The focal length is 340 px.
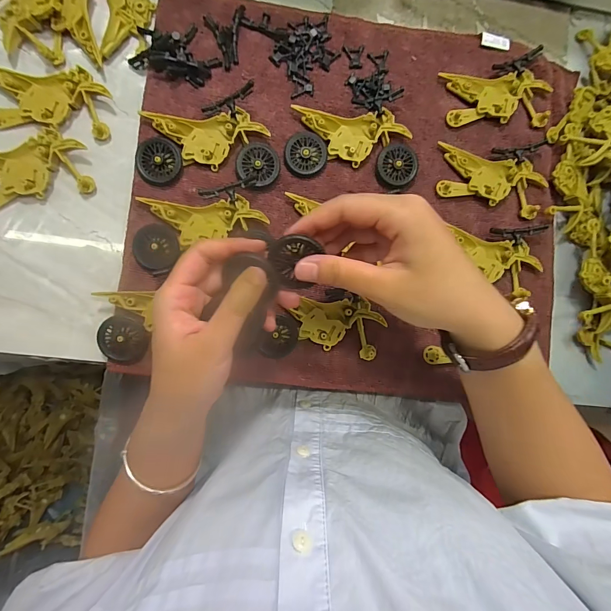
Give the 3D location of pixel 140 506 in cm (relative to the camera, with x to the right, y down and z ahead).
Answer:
(-12.0, 14.6, 24.4)

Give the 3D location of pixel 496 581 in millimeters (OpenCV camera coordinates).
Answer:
(93, 134, 163)

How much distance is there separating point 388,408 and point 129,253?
288 mm

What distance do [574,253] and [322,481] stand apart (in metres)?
0.32

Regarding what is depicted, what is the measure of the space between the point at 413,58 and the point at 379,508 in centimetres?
37.4

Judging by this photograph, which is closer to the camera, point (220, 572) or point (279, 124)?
point (220, 572)

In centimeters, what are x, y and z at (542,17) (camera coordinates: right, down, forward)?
(23.7, -28.8, 33.7)

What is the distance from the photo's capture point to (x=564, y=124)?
319 mm

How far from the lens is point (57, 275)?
28.3cm

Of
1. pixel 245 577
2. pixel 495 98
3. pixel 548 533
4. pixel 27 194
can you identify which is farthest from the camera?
pixel 495 98

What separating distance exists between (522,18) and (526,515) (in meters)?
0.44

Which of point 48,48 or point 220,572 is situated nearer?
point 220,572

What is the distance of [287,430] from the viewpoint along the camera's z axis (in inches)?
11.92

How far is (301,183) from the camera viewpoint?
0.994 feet

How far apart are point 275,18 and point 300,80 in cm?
5.7

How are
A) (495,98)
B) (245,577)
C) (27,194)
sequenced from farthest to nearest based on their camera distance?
1. (495,98)
2. (27,194)
3. (245,577)

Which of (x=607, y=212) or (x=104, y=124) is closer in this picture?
(x=104, y=124)

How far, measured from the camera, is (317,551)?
0.601ft

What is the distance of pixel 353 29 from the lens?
0.31 meters

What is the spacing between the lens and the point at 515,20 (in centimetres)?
33.2

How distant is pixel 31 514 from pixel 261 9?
2.821ft

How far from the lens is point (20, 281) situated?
11.00 inches

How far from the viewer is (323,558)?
0.18 meters
